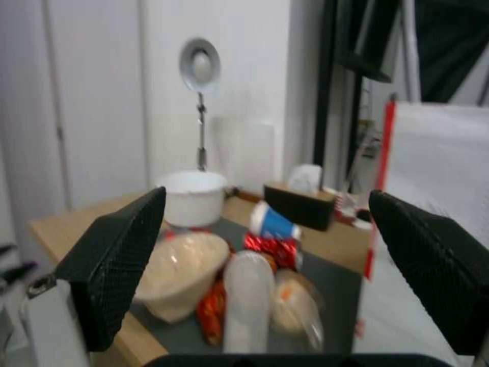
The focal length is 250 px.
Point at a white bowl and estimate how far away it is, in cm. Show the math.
Location: (184, 264)
Edges: (154, 315), (202, 233)
Span in pixels = sqrt((202 - 154)^2 + (315 - 233)^2) = 95 px
True span: about 18.3 cm
Distance = focal length * true span / span in pixels = 250 * 18.3 / 95 = 48.2 cm
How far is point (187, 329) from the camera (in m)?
0.419
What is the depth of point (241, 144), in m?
1.051
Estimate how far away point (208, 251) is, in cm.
53.3
